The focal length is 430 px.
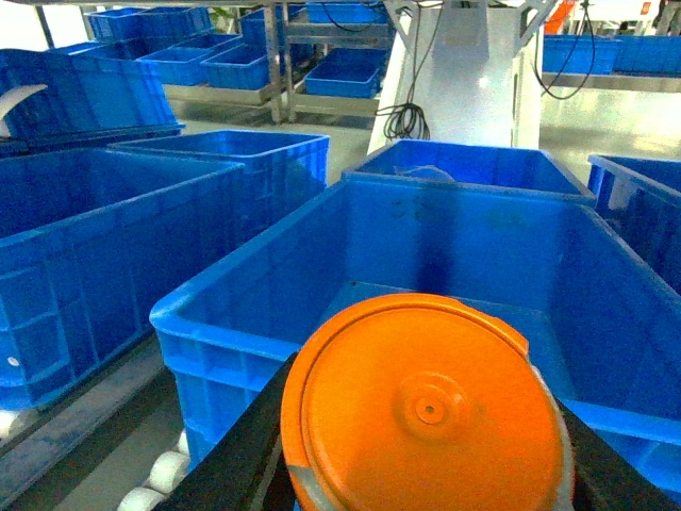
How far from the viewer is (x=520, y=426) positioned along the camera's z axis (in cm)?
6.5

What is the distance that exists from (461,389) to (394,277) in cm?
58.5

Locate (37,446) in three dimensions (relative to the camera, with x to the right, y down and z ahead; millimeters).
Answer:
(-245, 145, 337)

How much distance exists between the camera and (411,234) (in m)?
0.622

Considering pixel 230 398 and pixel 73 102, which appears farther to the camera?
pixel 73 102

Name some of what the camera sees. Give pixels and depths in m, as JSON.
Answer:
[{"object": "deep blue crate", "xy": [282, 279], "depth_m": 0.412}]

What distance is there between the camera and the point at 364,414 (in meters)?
0.065

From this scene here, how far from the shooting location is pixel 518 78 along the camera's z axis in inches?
47.23

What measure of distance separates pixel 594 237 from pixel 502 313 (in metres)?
0.172

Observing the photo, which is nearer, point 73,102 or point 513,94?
point 73,102

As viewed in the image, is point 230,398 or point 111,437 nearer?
point 230,398

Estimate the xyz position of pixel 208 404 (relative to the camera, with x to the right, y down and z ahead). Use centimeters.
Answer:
(-8.2, 8.3, 25.2)

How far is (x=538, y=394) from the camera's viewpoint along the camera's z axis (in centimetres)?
6.6

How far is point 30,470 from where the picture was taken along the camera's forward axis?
317 millimetres

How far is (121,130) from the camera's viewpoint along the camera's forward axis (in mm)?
1006

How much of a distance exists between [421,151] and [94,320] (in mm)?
791

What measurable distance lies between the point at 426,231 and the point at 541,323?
0.200 meters

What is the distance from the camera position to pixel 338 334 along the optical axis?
0.071 m
